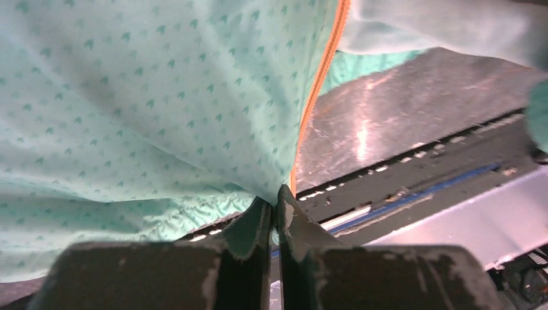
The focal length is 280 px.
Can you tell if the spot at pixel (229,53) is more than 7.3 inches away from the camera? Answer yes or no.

No.

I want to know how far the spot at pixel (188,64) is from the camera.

Approximately 4.0 inches.

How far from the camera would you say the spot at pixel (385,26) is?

I'd estimate 4.4 inches.

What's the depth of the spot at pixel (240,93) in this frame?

4.4 inches.

